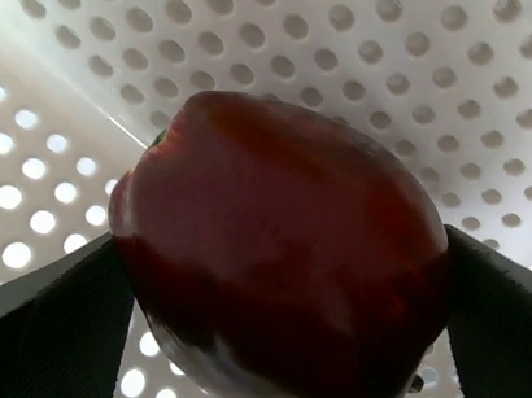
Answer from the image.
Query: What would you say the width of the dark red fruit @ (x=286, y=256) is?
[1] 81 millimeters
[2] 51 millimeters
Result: 1
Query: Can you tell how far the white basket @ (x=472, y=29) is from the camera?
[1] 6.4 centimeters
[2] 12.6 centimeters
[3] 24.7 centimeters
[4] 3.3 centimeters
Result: 2
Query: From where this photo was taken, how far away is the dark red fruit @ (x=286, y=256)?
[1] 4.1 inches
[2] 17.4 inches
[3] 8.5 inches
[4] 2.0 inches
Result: 1
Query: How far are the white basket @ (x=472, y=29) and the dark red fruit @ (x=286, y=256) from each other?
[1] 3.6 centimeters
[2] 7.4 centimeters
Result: 2
